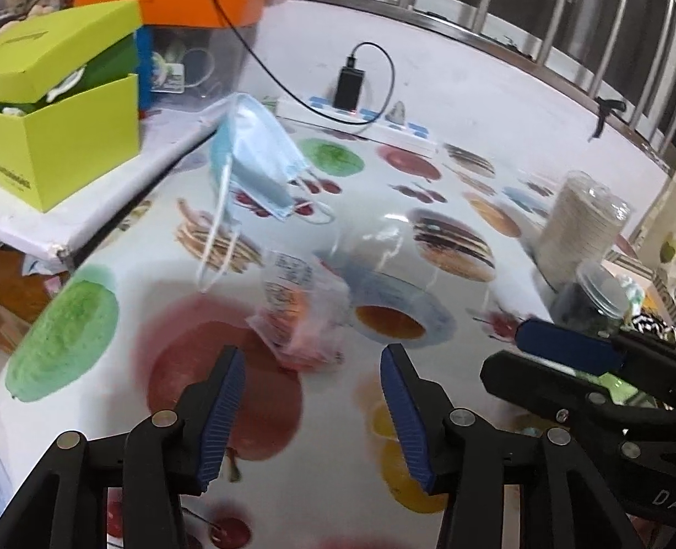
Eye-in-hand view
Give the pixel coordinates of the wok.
I don't see a wok.
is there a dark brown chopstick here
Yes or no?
no
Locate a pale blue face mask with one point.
<254, 159>
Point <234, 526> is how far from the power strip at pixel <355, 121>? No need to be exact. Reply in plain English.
That's roughly 502 millimeters.
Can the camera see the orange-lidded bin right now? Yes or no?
yes
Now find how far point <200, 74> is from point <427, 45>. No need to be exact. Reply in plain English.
That's roughly 386 millimeters.
